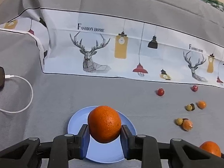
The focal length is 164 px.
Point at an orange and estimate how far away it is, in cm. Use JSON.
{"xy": [104, 123], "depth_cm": 13.9}
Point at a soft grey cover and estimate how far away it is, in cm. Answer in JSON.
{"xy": [49, 100], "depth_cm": 51.7}
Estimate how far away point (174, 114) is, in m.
0.58
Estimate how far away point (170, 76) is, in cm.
78.8
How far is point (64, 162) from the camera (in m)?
0.07
